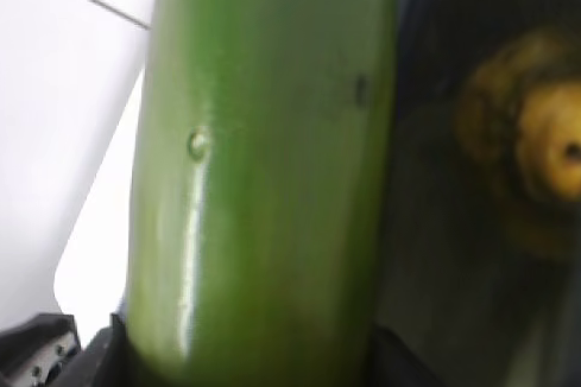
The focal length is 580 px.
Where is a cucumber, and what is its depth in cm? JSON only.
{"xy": [248, 211], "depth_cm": 8.6}
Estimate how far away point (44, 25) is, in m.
0.58
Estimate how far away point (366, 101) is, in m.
0.09
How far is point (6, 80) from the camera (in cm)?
59.4
